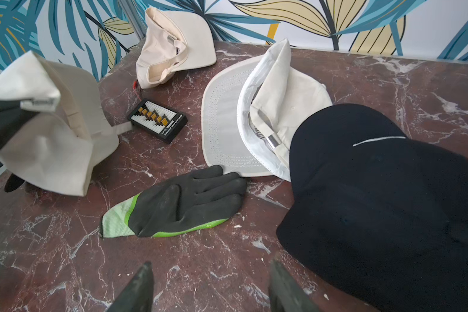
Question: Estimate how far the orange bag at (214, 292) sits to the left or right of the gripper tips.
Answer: Not found

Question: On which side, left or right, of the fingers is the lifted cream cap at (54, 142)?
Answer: Left

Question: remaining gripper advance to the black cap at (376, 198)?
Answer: Approx. 70 millimetres

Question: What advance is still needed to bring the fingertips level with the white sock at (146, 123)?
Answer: No white sock in view

